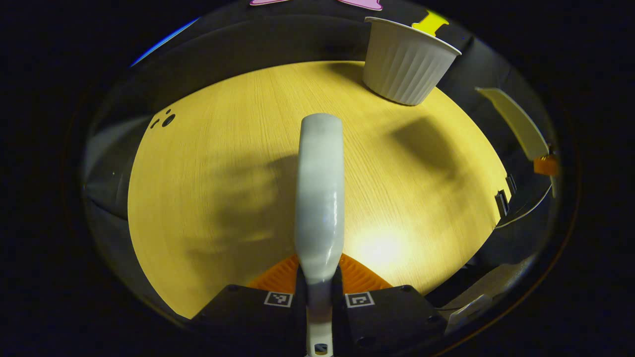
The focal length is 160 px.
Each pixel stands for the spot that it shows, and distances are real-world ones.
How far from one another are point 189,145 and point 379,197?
1.079 ft

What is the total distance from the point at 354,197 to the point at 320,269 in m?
0.121

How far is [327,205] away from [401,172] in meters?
0.162

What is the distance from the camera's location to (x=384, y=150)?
0.723 feet

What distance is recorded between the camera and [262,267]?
158 mm

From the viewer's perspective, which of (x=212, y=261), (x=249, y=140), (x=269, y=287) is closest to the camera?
(x=269, y=287)

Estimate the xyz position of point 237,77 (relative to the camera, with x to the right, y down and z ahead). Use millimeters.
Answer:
(-210, -313, 292)

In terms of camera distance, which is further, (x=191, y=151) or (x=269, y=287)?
(x=191, y=151)

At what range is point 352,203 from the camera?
7.60 inches

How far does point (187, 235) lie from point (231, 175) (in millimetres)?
127

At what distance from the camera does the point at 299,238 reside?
9.9cm

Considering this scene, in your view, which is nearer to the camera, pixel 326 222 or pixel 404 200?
pixel 326 222

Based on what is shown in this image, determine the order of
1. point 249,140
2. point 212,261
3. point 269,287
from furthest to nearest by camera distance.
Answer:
point 249,140 > point 212,261 > point 269,287

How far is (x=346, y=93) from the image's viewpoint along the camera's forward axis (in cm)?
26.4

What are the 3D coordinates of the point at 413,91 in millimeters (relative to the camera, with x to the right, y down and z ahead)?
(190, -200, 219)

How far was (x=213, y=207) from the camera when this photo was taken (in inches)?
7.20

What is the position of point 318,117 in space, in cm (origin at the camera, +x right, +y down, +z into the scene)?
(0.2, -6.1, 12.3)

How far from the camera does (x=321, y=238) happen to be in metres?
0.095

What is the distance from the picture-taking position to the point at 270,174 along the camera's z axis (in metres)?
0.200

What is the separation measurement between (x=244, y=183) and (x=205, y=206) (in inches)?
2.85

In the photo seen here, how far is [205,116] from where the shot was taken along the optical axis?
23.8 cm

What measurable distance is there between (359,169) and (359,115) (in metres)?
0.118

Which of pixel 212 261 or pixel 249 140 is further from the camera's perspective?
pixel 249 140
